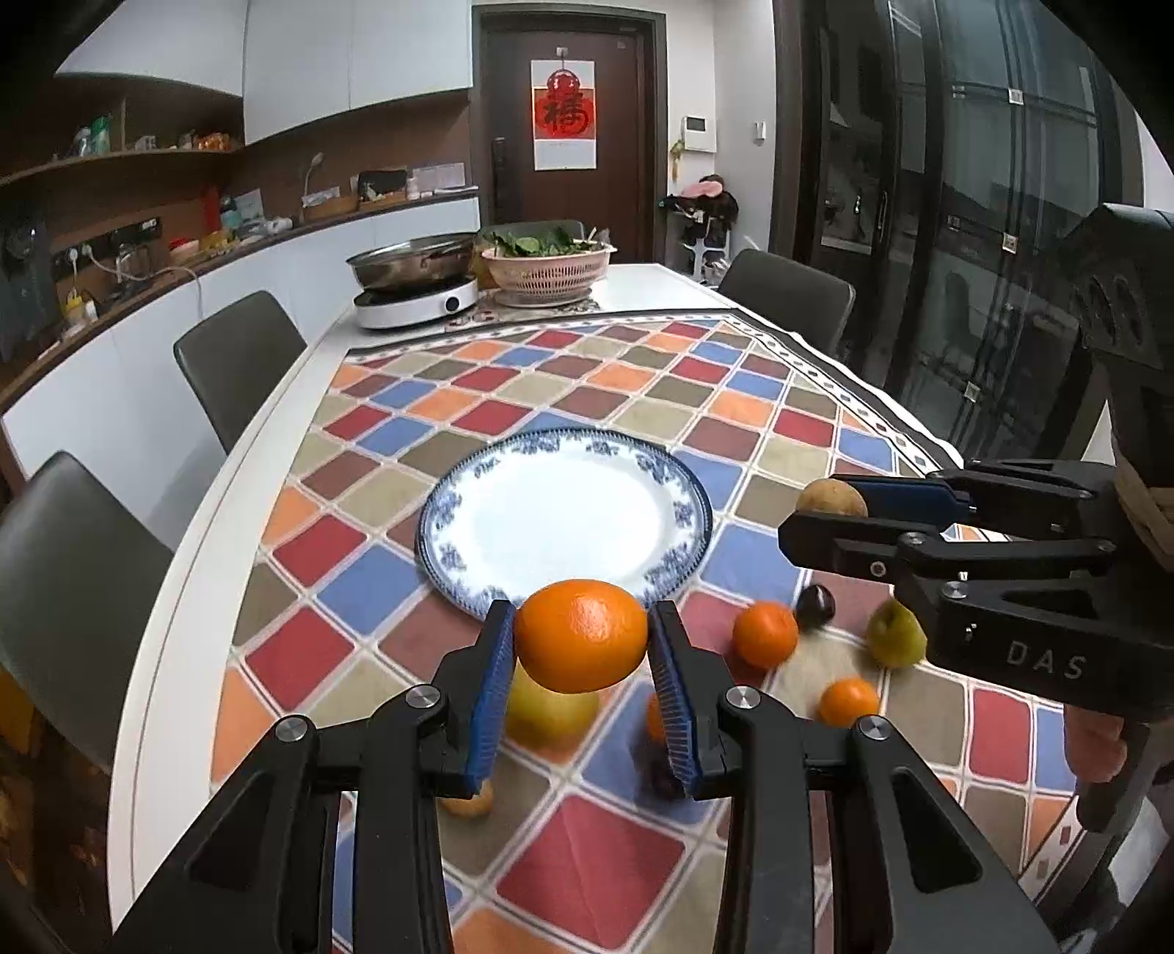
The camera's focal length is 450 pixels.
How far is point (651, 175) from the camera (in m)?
1.917
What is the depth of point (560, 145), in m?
1.811
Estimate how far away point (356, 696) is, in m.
0.229
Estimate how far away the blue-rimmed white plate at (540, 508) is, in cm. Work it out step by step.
Actual size ≈ 22.0 cm
Edges: (417, 530), (711, 509)
Apparent size = √((711 − 417)² + (530 − 509)²) = 295 px
Distance from the camera = focal length × actual size / apparent size = 450 × 22.0 / 295 = 33.6 cm
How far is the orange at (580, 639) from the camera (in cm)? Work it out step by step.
Actual size ≈ 2.9 cm
Edges: (580, 580), (580, 693)
Apparent size = 693 − 580 = 113 px
Distance from the camera = focal length × actual size / apparent size = 450 × 2.9 / 113 = 11.5 cm
